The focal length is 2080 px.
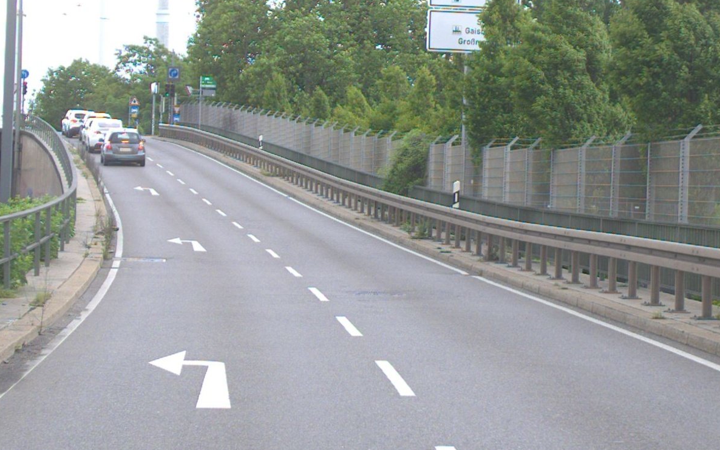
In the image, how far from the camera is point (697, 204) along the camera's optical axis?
92.9 feet

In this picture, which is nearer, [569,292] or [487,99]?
[569,292]

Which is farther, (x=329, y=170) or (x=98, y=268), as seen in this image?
(x=329, y=170)

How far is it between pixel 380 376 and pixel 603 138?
2064 centimetres

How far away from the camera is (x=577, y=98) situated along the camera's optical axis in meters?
37.4

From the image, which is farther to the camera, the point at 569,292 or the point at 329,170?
the point at 329,170

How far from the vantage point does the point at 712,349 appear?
20.7m

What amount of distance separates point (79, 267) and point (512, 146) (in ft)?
49.9

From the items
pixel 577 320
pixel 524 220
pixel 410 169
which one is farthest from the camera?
pixel 410 169

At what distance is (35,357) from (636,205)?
1564cm

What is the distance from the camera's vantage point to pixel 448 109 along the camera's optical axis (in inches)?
2434

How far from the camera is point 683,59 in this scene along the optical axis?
1158 inches

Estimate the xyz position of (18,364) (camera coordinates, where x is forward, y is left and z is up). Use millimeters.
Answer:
(17870, 2945, -1191)

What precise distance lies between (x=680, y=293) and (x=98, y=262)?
10682 millimetres

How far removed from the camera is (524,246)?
3793 centimetres

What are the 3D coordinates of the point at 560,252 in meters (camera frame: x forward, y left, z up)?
(33.65, -3.24, -0.44)

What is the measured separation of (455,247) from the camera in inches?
1654

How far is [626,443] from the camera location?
518 inches

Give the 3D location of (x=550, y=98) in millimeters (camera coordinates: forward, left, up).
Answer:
(37675, -3445, 2280)

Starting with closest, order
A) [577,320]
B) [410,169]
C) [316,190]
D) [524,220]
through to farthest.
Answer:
[577,320], [524,220], [410,169], [316,190]

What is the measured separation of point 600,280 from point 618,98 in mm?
6359

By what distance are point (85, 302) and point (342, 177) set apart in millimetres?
40982

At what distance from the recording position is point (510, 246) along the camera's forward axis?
38.7 m
